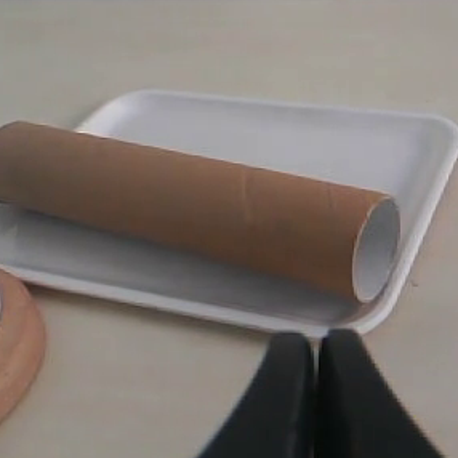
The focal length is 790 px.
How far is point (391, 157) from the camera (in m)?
0.488
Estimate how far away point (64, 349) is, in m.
0.392
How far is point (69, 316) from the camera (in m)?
0.413
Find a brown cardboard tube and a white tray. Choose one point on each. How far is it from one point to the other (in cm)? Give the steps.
Brown cardboard tube: pixel (325, 234), depth: about 35.4 cm
White tray: pixel (404, 154), depth: about 48.9 cm
Offset across the image: about 6.4 cm
Depth offset = 48.9 - 35.4 = 13.5 cm
Straight-line distance = sqrt(offset across the image^2 + depth offset^2) = sqrt(6.4^2 + 13.5^2) = 14.9 cm
